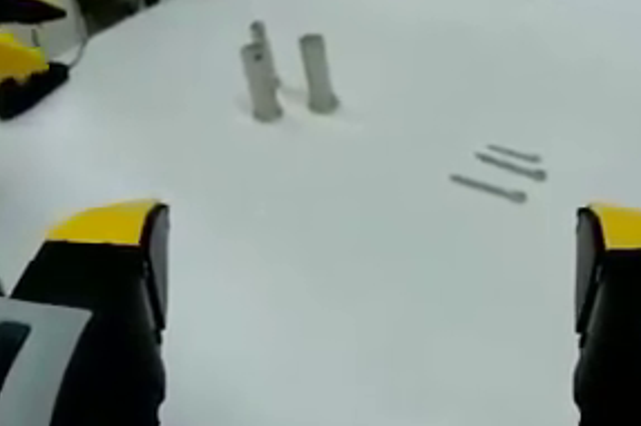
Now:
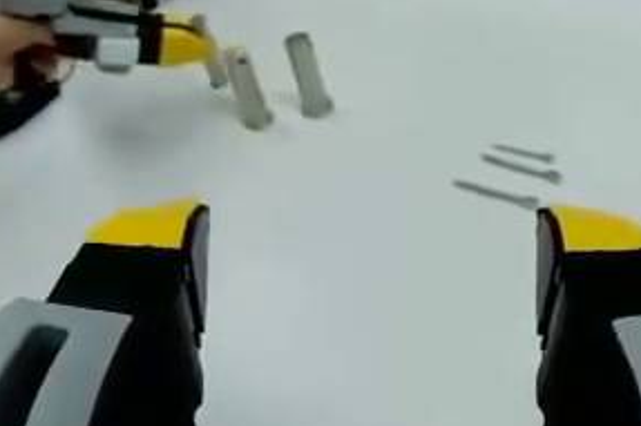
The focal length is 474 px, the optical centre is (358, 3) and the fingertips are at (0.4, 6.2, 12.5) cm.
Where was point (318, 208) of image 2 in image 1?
[324, 196]
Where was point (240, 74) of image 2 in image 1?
[255, 70]
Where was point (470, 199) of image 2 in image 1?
[465, 194]
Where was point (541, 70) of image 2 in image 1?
[532, 80]
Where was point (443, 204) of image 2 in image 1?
[441, 199]
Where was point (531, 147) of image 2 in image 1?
[521, 149]
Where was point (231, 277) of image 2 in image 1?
[236, 263]
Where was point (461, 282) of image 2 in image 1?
[456, 265]
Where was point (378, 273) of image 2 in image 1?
[381, 256]
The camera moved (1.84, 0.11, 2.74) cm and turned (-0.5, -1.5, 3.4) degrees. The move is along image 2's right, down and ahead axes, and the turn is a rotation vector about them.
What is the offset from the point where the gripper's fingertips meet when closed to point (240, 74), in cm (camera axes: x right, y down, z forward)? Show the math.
Same point in image 1: (255, 70)
Lens distortion: small
Corrected for the turn = (255, 70) rotated by (0.5, 1.5, -3.4) degrees = (272, 71)
Disparity in x = 272 − 240 = 32 px
Pixels from centre = 272 − 358 = -86 px
Depth = (focal length × move right − pixels from centre × move ahead) ÷ disparity = (474 × 1.84 − (-86) × 2.74) ÷ 32 = (872.16 − (-235.64)) ÷ 32 = 1107.8 ÷ 32 = 34.6 cm
Right of the camera ≈ -8.9 cm
Down from the camera ≈ 5.4 cm
Offset = (right, down, depth) − fingertips = (-8.9, 5.4, 34.6) − (0.4, 6.2, 12.5) = (-9.3, -0.8, 22.1) cm
Between the fingers? no
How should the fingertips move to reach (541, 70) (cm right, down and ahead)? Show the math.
Same point in image 1: (532, 80)
Lens distortion: small
Corrected for the turn = (532, 80) rotated by (0.5, 1.5, -3.4) degrees = (550, 66)
Disparity in x = 550 − 541 = 9 px, too small to triangulate
Depth by eye ≈ 35.4 cm
Right of the camera ≈ 14.5 cm
Down from the camera ≈ 5.3 cm
Offset = (right, down, depth) − fingertips = (14.5, 5.3, 35.4) − (0.4, 6.2, 12.5) = (14.1, -0.9, 22.9) cm
Between the fingers? no
